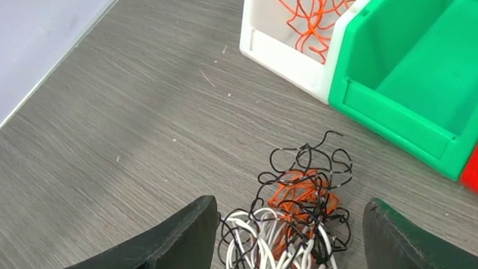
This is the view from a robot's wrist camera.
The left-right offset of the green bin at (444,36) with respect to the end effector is 139 millimetres right.
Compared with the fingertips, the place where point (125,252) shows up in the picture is lower.
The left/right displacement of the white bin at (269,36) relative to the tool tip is 20 millimetres left.
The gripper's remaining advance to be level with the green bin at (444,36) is 227 millimetres.
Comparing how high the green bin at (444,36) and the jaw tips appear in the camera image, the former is higher.
